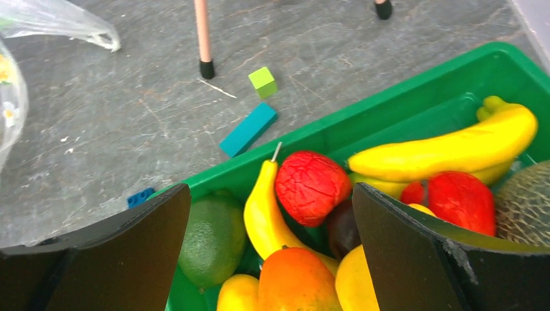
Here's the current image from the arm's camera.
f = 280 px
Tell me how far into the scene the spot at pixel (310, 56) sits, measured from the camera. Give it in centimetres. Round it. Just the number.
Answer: 36
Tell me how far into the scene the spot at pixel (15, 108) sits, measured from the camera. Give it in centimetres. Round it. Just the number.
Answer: 38
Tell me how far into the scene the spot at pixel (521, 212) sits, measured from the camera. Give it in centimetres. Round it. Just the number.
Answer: 17
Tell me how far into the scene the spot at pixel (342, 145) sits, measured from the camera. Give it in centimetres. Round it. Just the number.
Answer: 30
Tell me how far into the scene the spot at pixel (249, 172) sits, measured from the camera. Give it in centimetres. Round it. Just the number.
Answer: 26
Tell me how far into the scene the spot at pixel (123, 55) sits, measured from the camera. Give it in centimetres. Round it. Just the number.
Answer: 43
